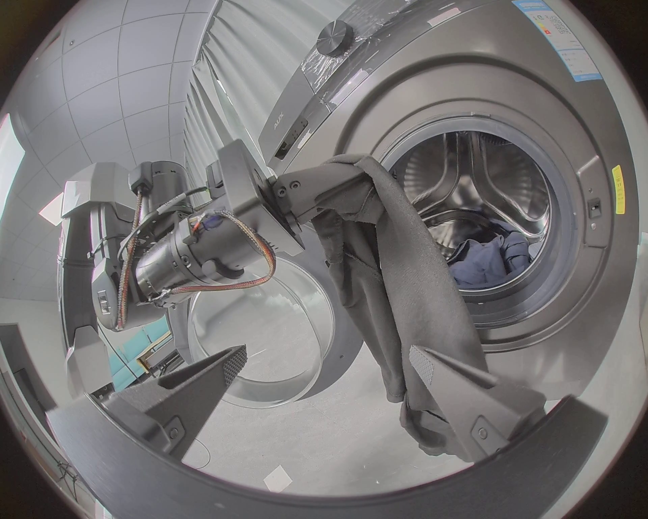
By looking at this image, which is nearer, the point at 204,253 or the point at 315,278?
the point at 204,253

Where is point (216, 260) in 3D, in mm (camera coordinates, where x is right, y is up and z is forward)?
(-70, -1, 104)

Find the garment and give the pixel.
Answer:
[405, 290]

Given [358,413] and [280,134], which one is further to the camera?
[358,413]

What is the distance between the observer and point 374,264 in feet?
0.49

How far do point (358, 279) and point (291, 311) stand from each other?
20.8cm

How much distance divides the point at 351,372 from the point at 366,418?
0.22 metres

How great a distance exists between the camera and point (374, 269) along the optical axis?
150 mm

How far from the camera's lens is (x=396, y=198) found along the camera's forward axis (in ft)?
0.35

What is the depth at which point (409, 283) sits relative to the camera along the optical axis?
0.13m

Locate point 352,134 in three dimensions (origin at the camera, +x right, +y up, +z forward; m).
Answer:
(0.043, 0.188, 0.228)

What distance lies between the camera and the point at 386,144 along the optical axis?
209mm

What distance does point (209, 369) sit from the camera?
0.205ft

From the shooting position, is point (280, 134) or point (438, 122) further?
point (280, 134)

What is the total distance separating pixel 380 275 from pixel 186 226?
15.3 centimetres

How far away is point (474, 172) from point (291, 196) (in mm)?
471

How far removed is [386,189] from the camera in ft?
0.36

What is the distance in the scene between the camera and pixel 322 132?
0.25 metres
